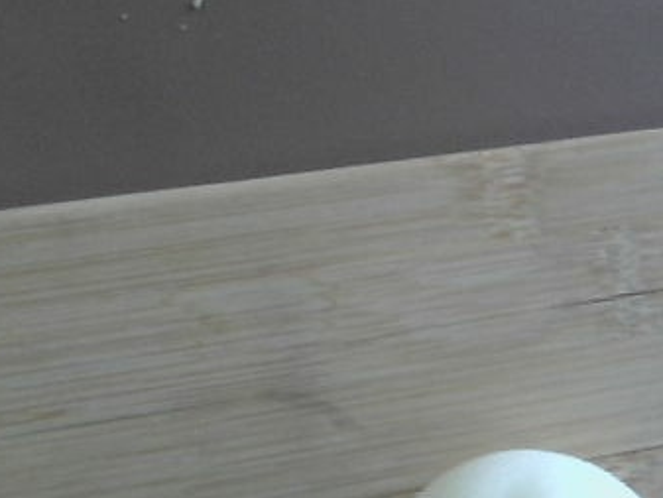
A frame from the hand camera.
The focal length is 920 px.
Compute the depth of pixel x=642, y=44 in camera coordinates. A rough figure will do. Roughly 21 centimeters.
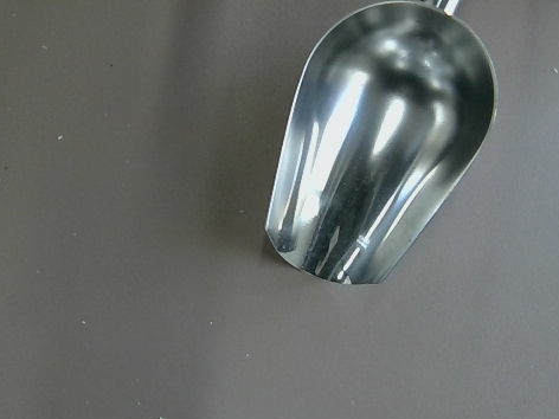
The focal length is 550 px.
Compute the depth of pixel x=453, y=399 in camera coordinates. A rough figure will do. Roughly 30 centimeters.
